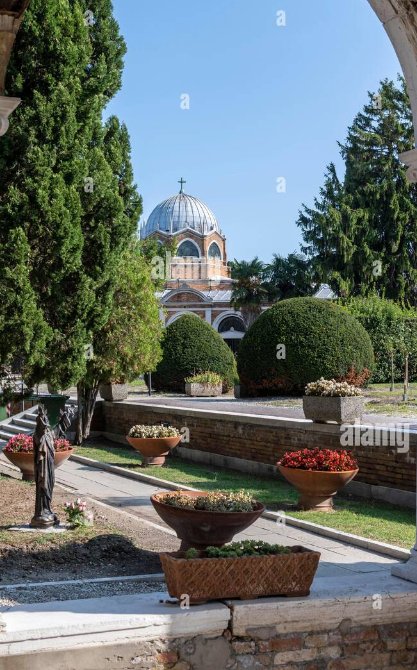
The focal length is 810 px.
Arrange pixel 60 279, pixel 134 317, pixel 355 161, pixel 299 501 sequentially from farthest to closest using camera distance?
pixel 355 161
pixel 134 317
pixel 60 279
pixel 299 501

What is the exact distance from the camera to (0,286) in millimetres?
11402

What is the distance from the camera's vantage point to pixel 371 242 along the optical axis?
1440 inches

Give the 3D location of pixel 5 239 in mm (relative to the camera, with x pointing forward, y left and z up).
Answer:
(11722, 2973, 1397)

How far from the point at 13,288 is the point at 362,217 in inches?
1068

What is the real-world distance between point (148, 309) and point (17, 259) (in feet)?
17.2

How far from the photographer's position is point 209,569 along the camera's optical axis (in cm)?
426

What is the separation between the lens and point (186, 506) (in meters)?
6.16

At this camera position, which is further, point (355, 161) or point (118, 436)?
point (355, 161)

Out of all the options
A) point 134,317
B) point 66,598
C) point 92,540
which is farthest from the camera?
point 134,317

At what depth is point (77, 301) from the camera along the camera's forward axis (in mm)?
12794

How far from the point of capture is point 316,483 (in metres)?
9.71

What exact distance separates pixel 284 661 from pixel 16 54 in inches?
388

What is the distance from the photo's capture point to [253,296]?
138 feet

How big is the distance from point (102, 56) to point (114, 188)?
219 cm

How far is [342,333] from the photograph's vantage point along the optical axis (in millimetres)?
18469

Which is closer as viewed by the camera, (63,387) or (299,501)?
(299,501)

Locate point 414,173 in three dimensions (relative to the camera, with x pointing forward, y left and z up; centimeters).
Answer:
(527, -134, 105)

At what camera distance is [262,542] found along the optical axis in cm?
453

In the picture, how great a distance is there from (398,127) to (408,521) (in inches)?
1233

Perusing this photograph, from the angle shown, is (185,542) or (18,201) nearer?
(185,542)

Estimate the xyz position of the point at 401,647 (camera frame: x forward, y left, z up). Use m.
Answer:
(4.70, -1.09, -1.76)

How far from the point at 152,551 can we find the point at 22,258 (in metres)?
5.23
